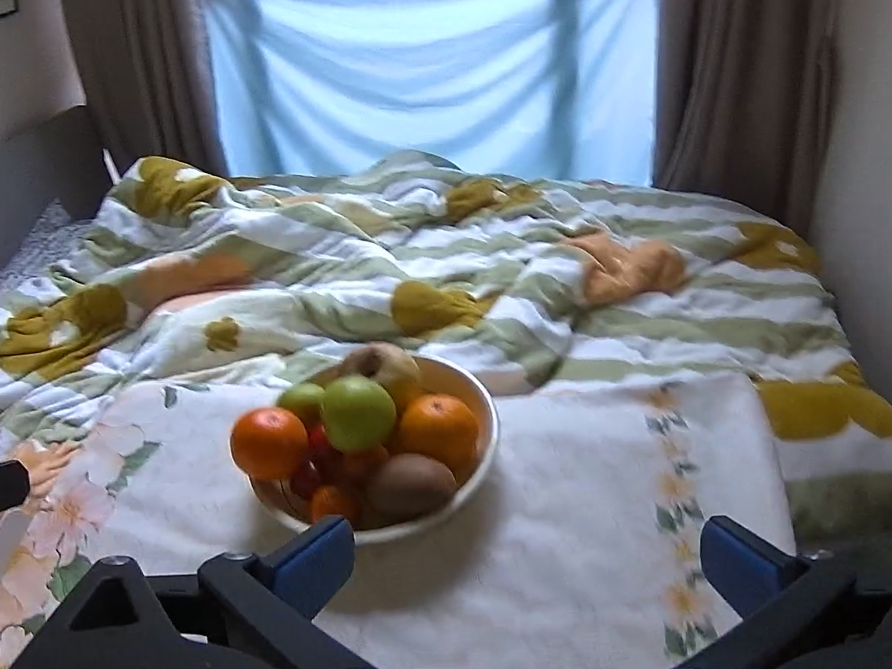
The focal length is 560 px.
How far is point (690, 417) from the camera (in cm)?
47.2
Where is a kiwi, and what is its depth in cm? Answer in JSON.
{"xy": [408, 488], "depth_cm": 36.1}
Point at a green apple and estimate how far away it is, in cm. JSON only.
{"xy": [358, 410], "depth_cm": 37.2}
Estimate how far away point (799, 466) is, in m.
0.570
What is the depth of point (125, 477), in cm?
41.4
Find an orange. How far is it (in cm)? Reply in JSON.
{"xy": [271, 444], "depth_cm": 36.1}
